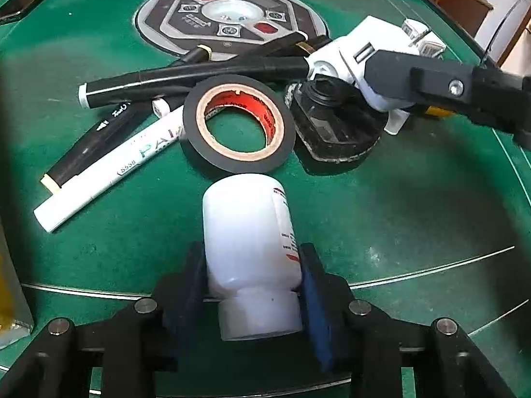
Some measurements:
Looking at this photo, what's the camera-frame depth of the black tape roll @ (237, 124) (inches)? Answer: 7.0 in
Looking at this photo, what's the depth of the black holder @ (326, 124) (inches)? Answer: 6.3 in
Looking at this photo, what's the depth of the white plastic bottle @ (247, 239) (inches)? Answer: 3.9 in
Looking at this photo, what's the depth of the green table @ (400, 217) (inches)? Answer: 6.1 in
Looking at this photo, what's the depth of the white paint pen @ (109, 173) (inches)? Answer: 5.2 in
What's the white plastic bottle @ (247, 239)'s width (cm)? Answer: 3.3 cm
